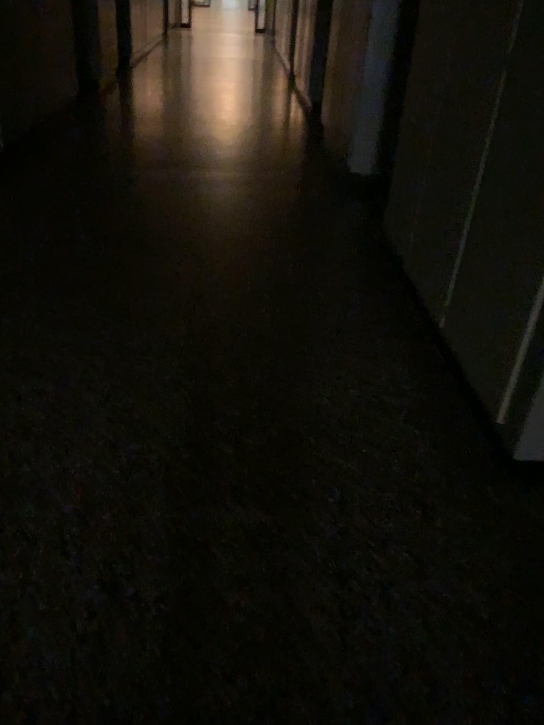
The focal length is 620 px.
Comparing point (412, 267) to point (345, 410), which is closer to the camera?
point (345, 410)

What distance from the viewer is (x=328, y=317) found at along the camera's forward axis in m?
2.92

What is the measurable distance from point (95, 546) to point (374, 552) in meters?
0.77

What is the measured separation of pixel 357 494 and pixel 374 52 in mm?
3733

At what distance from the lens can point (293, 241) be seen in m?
3.74

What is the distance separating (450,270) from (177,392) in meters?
1.19

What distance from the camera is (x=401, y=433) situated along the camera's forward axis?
219cm

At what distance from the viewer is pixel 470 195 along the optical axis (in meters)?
2.30

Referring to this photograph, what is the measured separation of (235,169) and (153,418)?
3270mm

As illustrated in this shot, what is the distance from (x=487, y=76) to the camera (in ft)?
7.14

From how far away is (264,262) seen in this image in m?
3.45

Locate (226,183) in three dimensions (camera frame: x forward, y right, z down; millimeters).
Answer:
(4613, -341, -1343)

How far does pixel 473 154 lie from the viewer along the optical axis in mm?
2286

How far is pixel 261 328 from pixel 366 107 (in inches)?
106

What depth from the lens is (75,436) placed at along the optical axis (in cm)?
206

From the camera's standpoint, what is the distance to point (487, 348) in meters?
2.11

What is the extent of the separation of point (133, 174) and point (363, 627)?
3.97 meters

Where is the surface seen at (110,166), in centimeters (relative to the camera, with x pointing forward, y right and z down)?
(480, -126, -153)

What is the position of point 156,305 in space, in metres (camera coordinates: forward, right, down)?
(2.91, -0.54, -0.27)
